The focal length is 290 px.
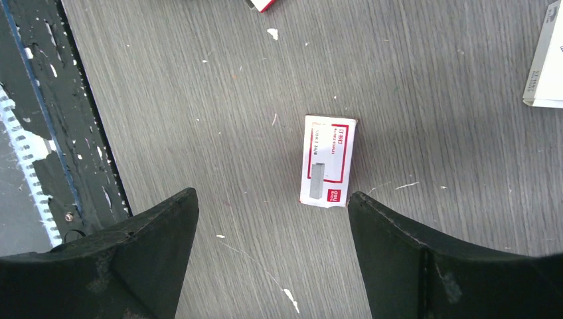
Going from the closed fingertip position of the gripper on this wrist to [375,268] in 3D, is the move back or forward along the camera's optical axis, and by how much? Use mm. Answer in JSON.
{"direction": "back", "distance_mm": 39}

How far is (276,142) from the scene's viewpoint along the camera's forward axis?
9.31 inches

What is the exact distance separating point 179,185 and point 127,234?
7.61 inches

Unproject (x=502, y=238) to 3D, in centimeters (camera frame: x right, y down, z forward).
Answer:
(16.1, 5.4, 20.4)

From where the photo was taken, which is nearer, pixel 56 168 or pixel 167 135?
pixel 167 135

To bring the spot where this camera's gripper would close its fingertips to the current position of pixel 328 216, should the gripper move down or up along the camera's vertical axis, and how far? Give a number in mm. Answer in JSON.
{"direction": "down", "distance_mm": 26}

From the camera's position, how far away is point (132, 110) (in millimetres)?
270

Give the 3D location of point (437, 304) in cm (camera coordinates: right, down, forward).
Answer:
(3.8, 3.4, 6.9)

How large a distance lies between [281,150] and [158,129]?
11.9 cm

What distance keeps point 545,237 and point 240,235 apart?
231mm

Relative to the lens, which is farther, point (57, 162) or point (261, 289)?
point (57, 162)

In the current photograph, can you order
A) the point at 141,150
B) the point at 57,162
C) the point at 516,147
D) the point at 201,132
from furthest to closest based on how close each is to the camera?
the point at 57,162 → the point at 141,150 → the point at 201,132 → the point at 516,147

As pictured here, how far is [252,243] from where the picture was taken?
0.27 m

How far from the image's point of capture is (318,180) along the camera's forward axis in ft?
0.70

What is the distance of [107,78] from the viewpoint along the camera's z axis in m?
0.27

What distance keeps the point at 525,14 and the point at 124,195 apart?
0.36 meters

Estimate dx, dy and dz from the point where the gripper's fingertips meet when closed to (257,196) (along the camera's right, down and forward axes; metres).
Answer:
(-0.015, 0.011, 0.103)

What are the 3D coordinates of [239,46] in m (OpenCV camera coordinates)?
(-0.031, -0.092, 0.227)

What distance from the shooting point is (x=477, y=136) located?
0.19 meters

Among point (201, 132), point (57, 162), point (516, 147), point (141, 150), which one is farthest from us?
point (57, 162)

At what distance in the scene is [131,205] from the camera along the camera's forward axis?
29.6cm

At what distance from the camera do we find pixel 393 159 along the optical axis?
21.3cm

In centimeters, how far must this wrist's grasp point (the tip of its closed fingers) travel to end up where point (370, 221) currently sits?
5.3

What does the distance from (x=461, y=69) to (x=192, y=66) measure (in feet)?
0.66

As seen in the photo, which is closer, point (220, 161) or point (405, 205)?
point (405, 205)

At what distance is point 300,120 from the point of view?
0.744 ft

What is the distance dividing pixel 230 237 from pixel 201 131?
0.10 metres
